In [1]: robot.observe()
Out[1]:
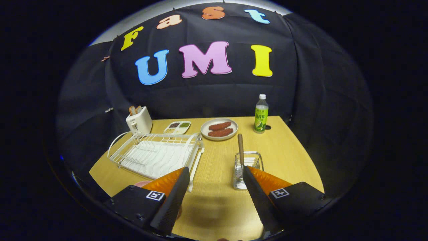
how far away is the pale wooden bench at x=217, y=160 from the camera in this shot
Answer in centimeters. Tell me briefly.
Approximately 37.8 cm.
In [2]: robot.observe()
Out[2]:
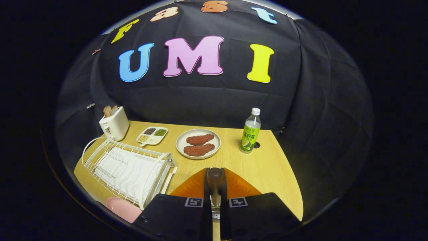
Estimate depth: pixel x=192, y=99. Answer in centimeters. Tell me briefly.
Maybe 60.2 cm.
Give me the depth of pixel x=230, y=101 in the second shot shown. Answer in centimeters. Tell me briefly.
Roughly 61.8 cm from the viewpoint.
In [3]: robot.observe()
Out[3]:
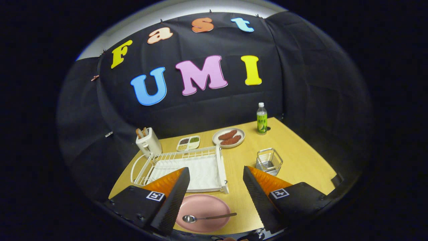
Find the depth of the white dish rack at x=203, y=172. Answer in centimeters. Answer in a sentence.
That's 43.1 cm.
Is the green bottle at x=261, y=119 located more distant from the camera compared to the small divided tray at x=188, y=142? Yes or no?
no
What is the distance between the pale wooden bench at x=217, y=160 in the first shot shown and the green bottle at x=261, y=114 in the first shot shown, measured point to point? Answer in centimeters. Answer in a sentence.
They're about 29.6 cm apart.
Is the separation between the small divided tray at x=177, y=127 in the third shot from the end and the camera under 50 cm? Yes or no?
no
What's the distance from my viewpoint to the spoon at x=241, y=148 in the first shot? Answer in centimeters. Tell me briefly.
Somewhere near 28.4 cm.
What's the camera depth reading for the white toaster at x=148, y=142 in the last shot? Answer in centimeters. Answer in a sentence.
The camera is 54.3 cm from the white toaster at x=148, y=142 in the last shot.
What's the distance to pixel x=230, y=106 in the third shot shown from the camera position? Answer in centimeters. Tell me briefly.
81.7 cm or so.
